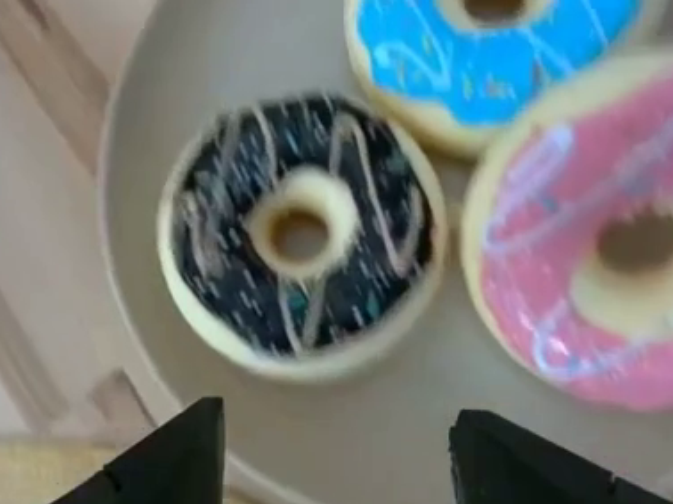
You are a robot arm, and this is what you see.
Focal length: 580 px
Told to pick the object farther right in the photo, which should the robot choose: the light blue donut at (485, 52) or the dark chocolate donut at (300, 225)? Return JSON.

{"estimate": "the light blue donut"}

Suppose the image were accidentally flipped horizontally. Would the light blue donut at (485, 52) then show up to the left or right of the dark chocolate donut at (300, 225)? Return JSON.

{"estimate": "left"}

If someone viewed this photo upside down, would the light blue donut at (485, 52) look higher than the dark chocolate donut at (300, 225) to them? Return JSON.

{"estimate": "no"}

To bring the pink donut at (659, 232) and the gripper together by moving only the pink donut at (659, 232), which way should it go in the camera view: left or right? Return JSON.

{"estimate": "left"}

